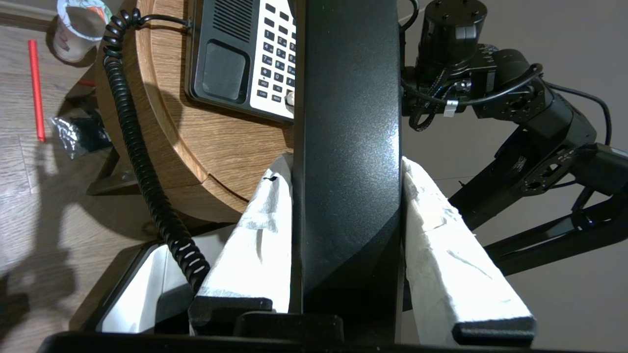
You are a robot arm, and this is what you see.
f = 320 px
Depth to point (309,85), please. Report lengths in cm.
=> 9.5 centimeters.
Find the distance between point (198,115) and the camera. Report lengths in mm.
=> 356 millimeters.
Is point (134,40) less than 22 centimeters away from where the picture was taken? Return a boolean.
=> False
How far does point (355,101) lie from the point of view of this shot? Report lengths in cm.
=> 9.6 centimeters.
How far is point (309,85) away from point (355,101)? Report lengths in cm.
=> 1.5 centimeters.
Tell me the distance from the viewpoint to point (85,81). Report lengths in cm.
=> 77.4 centimeters.
